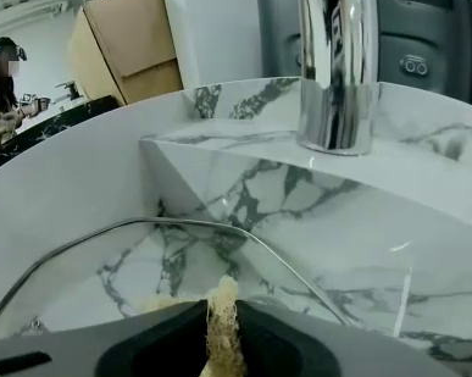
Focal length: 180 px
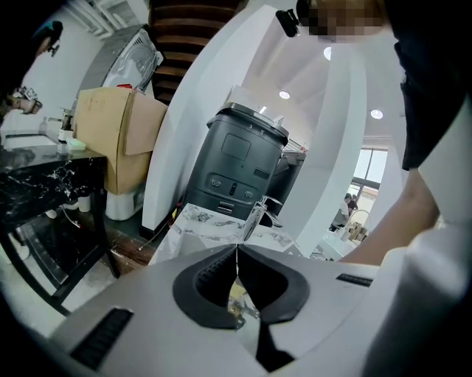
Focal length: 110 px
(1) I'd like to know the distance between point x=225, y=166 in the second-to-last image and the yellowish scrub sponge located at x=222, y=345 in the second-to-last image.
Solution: 4.5 inches.
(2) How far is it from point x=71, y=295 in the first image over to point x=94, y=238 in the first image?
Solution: 3.2 inches.
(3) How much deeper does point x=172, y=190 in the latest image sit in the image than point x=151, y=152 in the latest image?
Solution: 11.9 inches.
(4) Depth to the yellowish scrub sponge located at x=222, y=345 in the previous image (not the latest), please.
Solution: 3.3 inches.
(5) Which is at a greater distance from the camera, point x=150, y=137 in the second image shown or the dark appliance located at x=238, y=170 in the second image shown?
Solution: The dark appliance located at x=238, y=170 in the second image shown.
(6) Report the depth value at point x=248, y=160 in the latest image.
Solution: 26.4 inches.
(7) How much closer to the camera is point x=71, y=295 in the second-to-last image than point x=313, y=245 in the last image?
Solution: 14.7 inches.
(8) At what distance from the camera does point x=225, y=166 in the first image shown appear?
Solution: 5.0 inches.
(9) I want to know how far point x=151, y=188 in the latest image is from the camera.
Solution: 22.2 inches.
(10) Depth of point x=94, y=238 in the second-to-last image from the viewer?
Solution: 7.2 inches.
